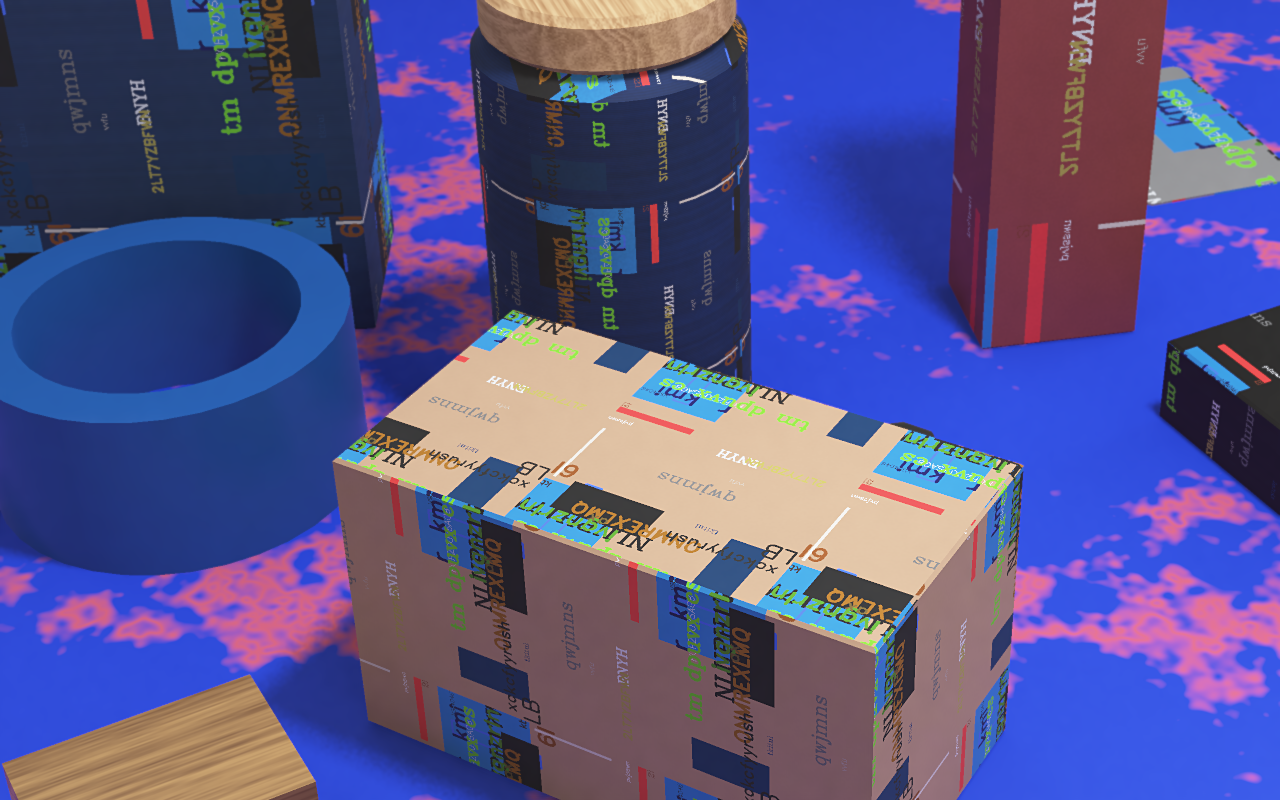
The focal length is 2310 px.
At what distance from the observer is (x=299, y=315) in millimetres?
607

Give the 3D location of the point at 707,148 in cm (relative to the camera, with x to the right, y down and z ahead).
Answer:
(1.7, -6.2, 57.3)

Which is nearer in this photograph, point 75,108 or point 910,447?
point 910,447

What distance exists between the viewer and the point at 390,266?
720mm

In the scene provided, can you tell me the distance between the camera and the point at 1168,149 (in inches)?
29.98

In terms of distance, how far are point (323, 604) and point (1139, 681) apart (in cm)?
20.2

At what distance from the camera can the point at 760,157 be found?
769mm

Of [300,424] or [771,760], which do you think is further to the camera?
[300,424]

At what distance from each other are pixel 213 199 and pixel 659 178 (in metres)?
0.159

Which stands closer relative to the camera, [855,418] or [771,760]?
[771,760]

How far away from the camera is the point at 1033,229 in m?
0.647

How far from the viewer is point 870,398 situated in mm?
650

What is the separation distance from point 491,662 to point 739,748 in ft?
0.206

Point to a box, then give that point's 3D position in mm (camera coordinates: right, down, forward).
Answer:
(676, 580), at (7, 36, 464)

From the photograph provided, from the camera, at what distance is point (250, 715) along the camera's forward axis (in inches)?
20.32

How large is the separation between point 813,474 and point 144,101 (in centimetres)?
25.5

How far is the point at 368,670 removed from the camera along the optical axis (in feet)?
1.756

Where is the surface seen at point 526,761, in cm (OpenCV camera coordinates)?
(-2.6, 8.2, 52.1)
